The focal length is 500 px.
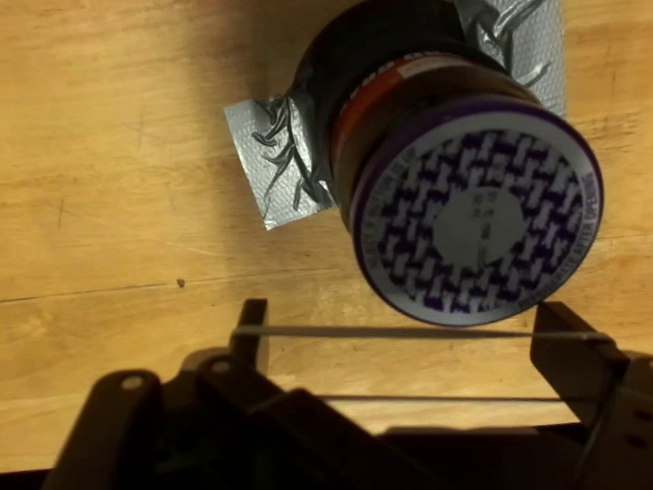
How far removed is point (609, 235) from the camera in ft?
0.942

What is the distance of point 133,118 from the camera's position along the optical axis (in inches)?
9.68

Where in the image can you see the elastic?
(380, 332)

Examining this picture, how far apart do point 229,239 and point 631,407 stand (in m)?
0.218

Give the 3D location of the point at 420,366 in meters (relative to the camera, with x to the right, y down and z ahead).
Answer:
(0.061, 0.080, 0.330)

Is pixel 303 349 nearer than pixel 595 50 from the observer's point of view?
No

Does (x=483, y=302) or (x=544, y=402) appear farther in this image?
(x=544, y=402)

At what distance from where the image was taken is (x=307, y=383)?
332mm

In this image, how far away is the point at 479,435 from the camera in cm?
9.5

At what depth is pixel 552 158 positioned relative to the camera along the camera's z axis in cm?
13.1

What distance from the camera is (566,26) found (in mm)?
235

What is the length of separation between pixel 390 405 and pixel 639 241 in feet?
0.599

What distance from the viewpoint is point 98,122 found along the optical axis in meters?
0.246

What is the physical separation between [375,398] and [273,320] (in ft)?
0.313

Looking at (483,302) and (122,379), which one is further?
(483,302)

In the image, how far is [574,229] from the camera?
14.1cm

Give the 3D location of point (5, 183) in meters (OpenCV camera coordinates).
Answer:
(-0.170, -0.033, 0.259)

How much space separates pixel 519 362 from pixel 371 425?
0.358 feet
